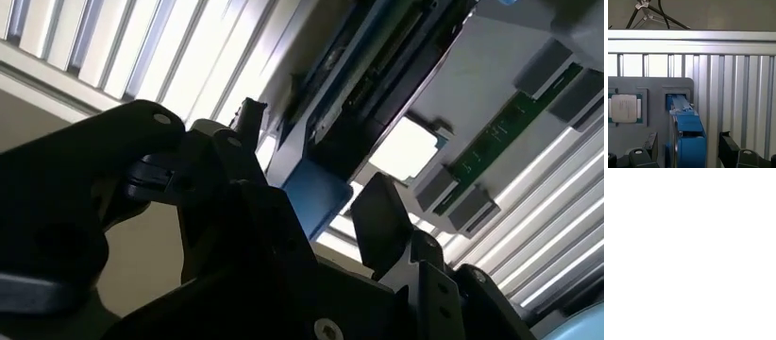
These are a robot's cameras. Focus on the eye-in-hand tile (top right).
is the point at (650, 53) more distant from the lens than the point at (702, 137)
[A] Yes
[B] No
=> [A] Yes
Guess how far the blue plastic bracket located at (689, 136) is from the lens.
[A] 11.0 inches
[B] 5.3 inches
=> [B] 5.3 inches
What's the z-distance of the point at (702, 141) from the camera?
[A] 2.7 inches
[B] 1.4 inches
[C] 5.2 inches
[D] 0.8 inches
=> [C] 5.2 inches
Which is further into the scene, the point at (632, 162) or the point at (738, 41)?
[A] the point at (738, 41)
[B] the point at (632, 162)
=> [A] the point at (738, 41)
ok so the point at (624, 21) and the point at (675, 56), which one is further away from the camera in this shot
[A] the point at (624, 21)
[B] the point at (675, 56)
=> [A] the point at (624, 21)
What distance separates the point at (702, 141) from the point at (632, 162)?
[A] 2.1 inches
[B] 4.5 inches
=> [A] 2.1 inches
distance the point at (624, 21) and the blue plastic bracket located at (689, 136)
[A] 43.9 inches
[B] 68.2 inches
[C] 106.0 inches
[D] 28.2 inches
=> [A] 43.9 inches
